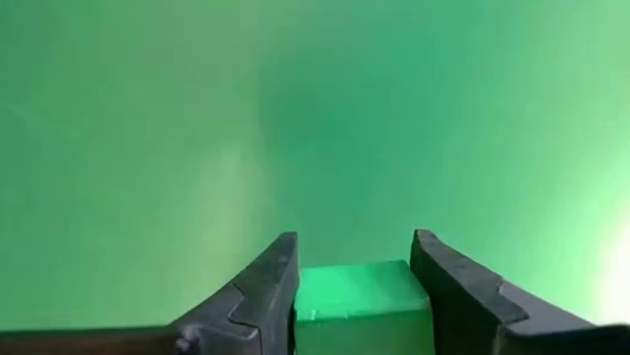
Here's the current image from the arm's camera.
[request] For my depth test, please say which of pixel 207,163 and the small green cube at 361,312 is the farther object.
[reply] pixel 207,163
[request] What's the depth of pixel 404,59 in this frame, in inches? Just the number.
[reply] 7
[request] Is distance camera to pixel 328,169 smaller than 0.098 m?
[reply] No
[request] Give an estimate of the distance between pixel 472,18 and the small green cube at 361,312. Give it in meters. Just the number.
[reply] 0.17
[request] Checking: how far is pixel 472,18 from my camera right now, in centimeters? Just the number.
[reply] 19
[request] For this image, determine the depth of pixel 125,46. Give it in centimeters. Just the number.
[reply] 17
